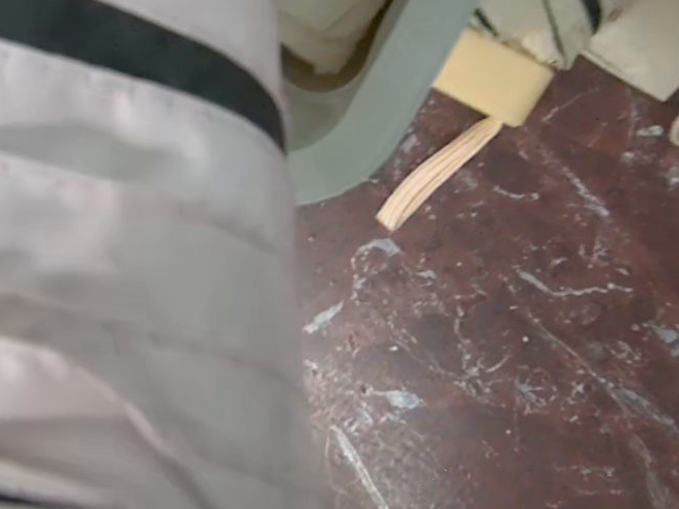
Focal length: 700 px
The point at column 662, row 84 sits 30.1 centimeters from the camera.
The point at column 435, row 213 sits 32.6 centimeters from the camera.
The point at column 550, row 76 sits 29.0 centimeters from the camera.
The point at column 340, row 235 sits 33.2 centimeters from the camera.
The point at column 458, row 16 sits 16.7 centimeters from the camera.
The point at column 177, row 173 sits 6.4 centimeters from the camera.
